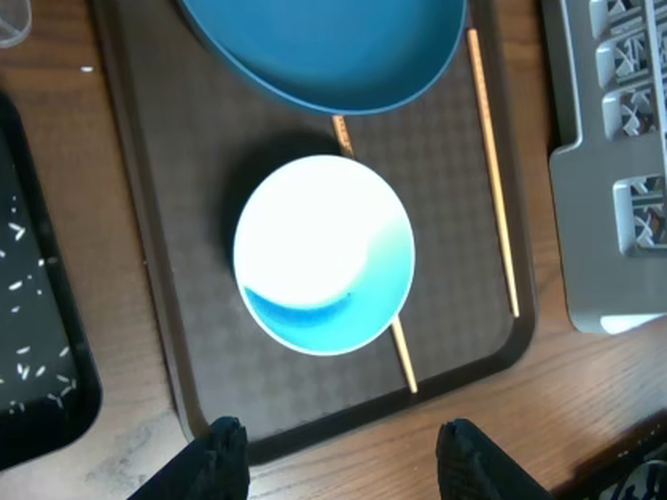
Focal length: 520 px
<question>The surface at (x=48, y=217) and the surface at (x=271, y=199): which is further from the camera?
[A] the surface at (x=271, y=199)
[B] the surface at (x=48, y=217)</question>
<answer>A</answer>
<question>how far behind the surface at (x=140, y=462), depth-wise, is the surface at (x=386, y=475)?
[A] 3.0 in
[B] 1.6 in</question>
<answer>A</answer>
<question>Report the depth value at the surface at (x=559, y=203).
[A] 8.8 in
[B] 18.2 in</question>
<answer>B</answer>
<question>Distance to the surface at (x=556, y=378) exceeds distance to the surface at (x=8, y=424) by how much?
[A] 25.6 in
[B] 13.8 in
[C] 7.4 in
[D] 4.0 in</question>
<answer>C</answer>
